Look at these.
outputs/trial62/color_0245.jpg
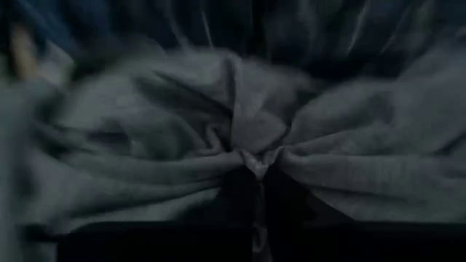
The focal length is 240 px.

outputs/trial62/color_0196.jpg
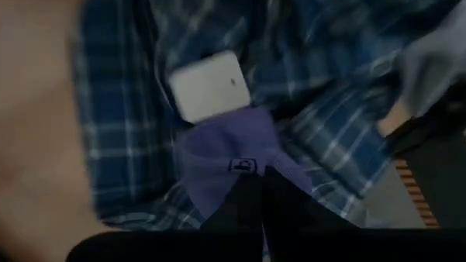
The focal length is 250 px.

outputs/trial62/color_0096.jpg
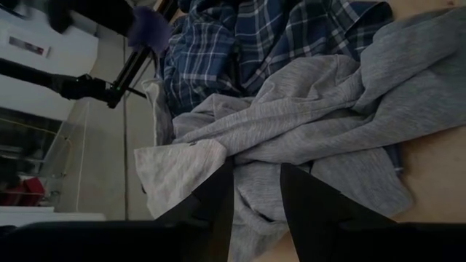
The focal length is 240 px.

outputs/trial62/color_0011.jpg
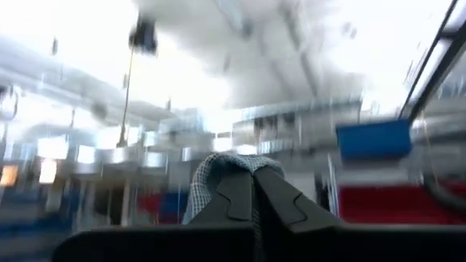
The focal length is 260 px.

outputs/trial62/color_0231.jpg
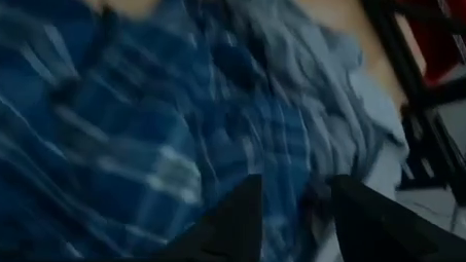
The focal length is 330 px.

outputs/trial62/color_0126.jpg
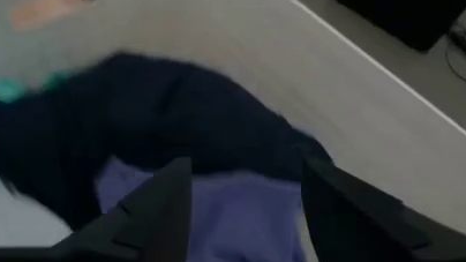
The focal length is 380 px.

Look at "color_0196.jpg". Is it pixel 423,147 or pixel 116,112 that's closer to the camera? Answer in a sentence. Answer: When pixel 423,147 and pixel 116,112 are compared by distance to the camera, the closer is pixel 116,112.
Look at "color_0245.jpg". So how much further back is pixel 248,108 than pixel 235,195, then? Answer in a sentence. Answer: The front-to-back separation from pixel 235,195 back to pixel 248,108 is 1.4 in.
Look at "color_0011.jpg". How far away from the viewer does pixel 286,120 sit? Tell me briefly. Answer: Measured from the camera, pixel 286,120 is 151.5 in away.
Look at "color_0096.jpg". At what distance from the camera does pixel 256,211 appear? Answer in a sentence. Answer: From where the picture was taken, pixel 256,211 is about 6.8 in away.
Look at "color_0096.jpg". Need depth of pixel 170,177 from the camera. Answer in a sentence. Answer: Relative to the camera, pixel 170,177 sits at a depth of 8.3 in.
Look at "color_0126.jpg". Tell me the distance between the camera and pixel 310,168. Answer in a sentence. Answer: The estimated depth of pixel 310,168 from the camera is 3.9 in.
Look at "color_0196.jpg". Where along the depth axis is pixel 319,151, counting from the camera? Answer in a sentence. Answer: Seen from the camera, pixel 319,151 lies at a depth of 7.3 in.
